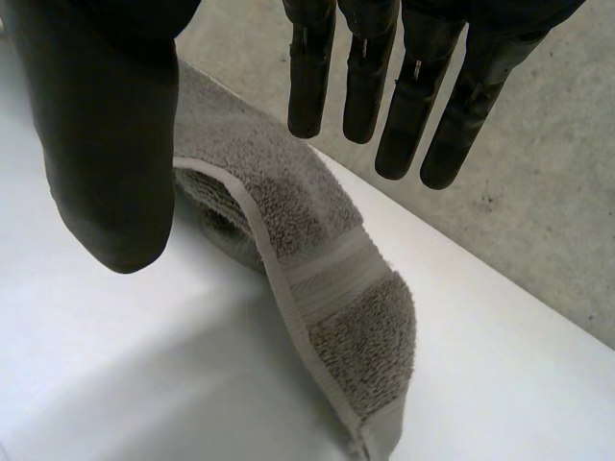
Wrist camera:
Prompt: Point (502, 261) is how far from the camera? [centimeters] Answer in JSON.
Response: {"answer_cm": 53.3}

Prompt: How far is point (424, 216) from me, looking through this camera? [centimeters] Answer in JSON.
Response: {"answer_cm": 58.1}

Prompt: Point (502, 261) is how far from point (411, 248)? [centimeters] Answer in JSON.
Response: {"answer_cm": 16.0}

